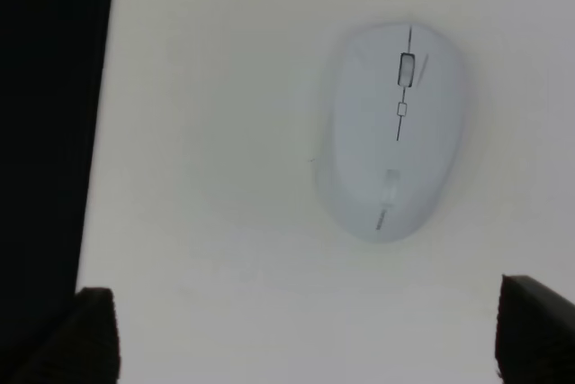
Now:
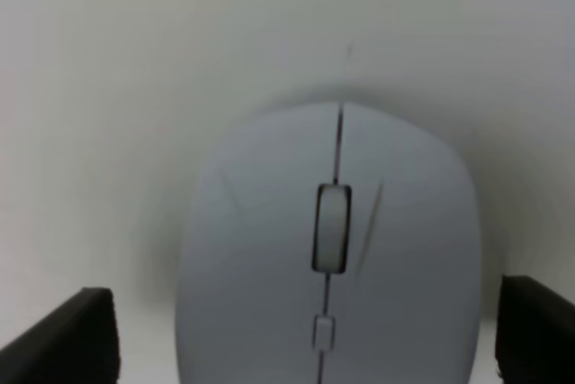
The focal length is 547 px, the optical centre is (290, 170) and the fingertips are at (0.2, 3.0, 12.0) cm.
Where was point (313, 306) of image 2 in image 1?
[397, 98]
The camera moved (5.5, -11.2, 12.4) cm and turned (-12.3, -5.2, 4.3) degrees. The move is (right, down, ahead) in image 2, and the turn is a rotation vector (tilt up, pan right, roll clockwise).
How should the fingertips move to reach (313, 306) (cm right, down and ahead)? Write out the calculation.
In image 1: (397, 98)
Lens distortion: small
Corrected for the turn = (397, 98) rotated by (12.3, 5.2, -4.3) degrees = (447, -41)
Shift in y = -41 - 306 = -347 px
Pixels from centre = -41 - 170 = -211 px
Depth = (focal length * move down - pixels from centre * move ahead) / shift = (547 * (-11.2) - (-211) * 12.4) / (-347) = (-6126.4 - (-2616.4)) / (-347) = -3510 / (-347) = 10.1 cm
Right of the camera = (x - centre x) * depth / focal length = (313 - 290) * 10.1 / 547 = 0.4 cm
Down from the camera = (y - centre y) * depth / focal length = (306 - 170) * 10.1 / 547 = 2.5 cm
Offset = (right, down, depth) - fingertips = (0.4, 2.5, 10.1) - (0.2, 3.0, 12.0) = (0.2, -0.5, -1.9) cm
Is that point where the fingertips would close? maybe
